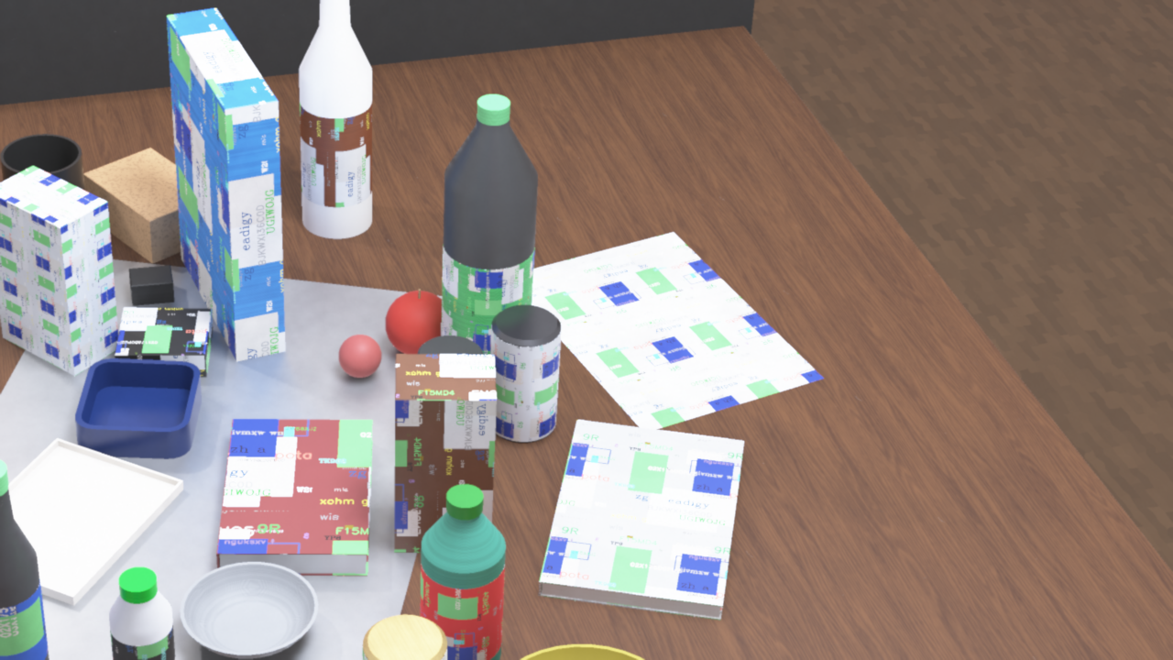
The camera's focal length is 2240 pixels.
[request] Depth comparison between the box at (140, 203) and the bottle at (465, 577): which is farther? Answer in JSON.
[reply] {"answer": "box"}
[request] the depth at point (18, 512), in feet? Answer in JSON.
[reply] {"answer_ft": 6.7}
[request] Let me check the distance from the bottle at (465, 577) to the box at (140, 203). Report lengths in feet. Answer in JSON.
[reply] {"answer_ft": 2.4}
[request] Depth estimate for point (415, 544), please. Report lengths in feet. Answer in JSON.
[reply] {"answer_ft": 6.6}
[request] Tell me the depth offset from point (915, 441) to point (309, 23). Report lengths in feet. Answer in JSON.
[reply] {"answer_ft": 1.6}
[request] Tell me if point (916, 274) is beyond 4.1 feet from the camera. Answer in JSON.
[reply] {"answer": true}
[request] distance from camera to point (840, 286), in feet? Answer in JSON.
[reply] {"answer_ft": 7.9}
